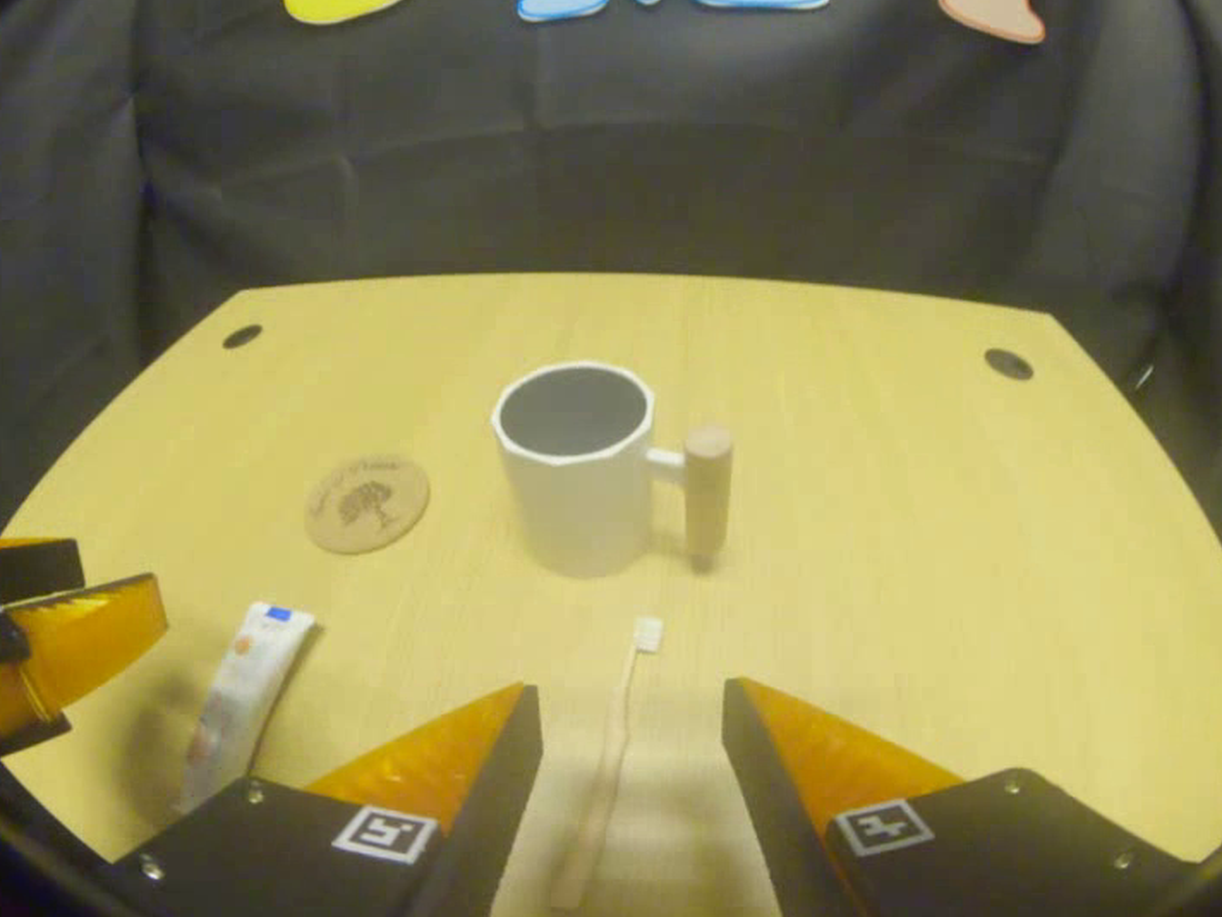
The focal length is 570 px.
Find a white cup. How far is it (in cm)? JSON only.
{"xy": [575, 411], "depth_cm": 27.3}
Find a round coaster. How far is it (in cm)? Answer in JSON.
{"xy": [369, 497], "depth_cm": 33.8}
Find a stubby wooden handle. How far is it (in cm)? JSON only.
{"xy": [706, 440], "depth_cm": 22.2}
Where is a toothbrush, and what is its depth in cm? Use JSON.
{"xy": [575, 869], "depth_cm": 18.0}
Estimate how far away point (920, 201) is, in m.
0.540
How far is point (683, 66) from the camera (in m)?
0.468
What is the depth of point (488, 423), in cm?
40.4
